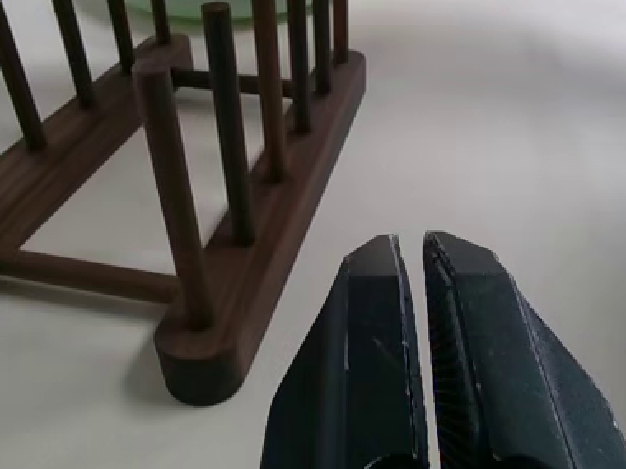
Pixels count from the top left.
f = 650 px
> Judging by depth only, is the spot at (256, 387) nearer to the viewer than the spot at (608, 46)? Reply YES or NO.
YES
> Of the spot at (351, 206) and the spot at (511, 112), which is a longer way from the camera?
the spot at (511, 112)
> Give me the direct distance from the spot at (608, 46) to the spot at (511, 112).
11.9 cm
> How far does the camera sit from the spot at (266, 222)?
23.4 cm
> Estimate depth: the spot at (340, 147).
30.1 cm
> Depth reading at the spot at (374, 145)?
30.8 cm
